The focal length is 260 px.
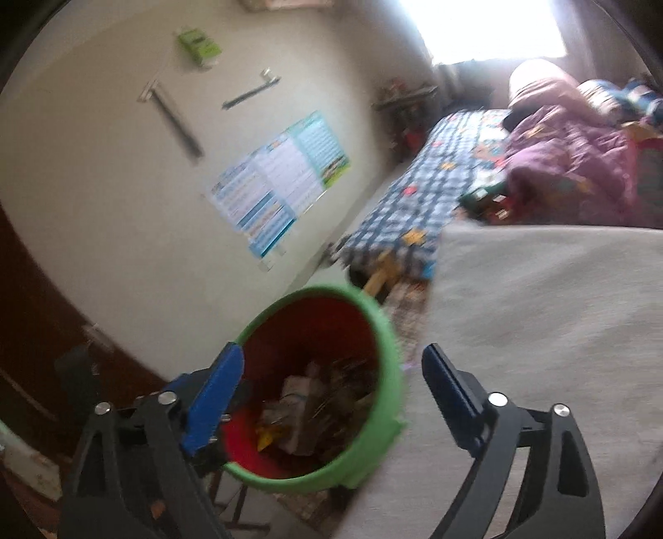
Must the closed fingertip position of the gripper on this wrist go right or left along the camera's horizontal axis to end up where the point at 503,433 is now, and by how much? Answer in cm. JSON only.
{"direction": "right", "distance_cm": 4.9}

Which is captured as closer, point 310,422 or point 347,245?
point 310,422

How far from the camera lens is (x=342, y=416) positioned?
1.029 feet

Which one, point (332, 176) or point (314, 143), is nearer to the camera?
point (314, 143)

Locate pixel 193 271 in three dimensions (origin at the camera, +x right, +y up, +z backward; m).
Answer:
(-0.794, 0.048, -1.306)

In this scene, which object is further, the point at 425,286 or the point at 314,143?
the point at 314,143

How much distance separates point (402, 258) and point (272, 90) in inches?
61.57

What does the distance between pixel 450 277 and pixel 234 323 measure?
1.49 m

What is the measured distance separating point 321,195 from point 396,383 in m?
1.86

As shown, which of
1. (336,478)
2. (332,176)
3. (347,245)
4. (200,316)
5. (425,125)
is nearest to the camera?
(336,478)

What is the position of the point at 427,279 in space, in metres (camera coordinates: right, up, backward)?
(0.313, 0.002, -0.802)

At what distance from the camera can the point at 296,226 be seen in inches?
69.99

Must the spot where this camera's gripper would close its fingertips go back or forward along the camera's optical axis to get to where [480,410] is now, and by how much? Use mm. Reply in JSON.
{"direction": "back", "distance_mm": 64}

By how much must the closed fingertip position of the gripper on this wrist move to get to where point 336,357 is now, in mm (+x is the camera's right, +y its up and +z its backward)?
(5, -80, -247)

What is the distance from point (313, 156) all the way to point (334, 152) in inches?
9.49

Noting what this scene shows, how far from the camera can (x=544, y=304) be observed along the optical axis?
19.6cm

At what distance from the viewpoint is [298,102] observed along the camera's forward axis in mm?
1607

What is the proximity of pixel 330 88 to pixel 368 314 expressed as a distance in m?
2.31

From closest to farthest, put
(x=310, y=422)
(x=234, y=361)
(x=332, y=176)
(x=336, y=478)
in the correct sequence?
(x=234, y=361) < (x=336, y=478) < (x=310, y=422) < (x=332, y=176)

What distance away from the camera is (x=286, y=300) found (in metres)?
0.33

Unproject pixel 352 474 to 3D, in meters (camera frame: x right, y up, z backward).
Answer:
(0.016, -0.158, -0.163)

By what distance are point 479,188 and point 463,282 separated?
0.85 metres

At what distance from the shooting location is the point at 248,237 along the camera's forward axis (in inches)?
60.03

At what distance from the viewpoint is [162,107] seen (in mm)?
957

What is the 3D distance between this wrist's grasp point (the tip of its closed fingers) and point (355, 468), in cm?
12.0

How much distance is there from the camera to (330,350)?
375 mm

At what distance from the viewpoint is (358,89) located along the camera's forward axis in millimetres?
2035
